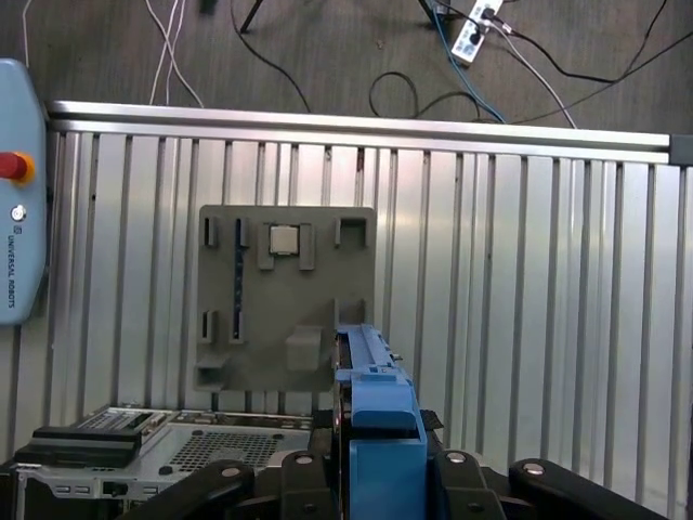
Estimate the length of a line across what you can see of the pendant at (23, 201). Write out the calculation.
True size ≈ 28.9 cm
Endpoints: (23, 65), (23, 321)
Size in pixels = 321 - 65 = 256 px
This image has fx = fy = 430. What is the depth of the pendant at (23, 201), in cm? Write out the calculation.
Depth = focal length · true size / size in pixels = 430 · 28.9 / 256 = 48.5 cm
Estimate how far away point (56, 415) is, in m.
0.505
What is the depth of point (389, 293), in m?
0.517
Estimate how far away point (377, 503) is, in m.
0.116
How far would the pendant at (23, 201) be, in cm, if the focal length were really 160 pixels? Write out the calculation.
Depth = focal length · true size / size in pixels = 160 · 28.9 / 256 = 18.1 cm
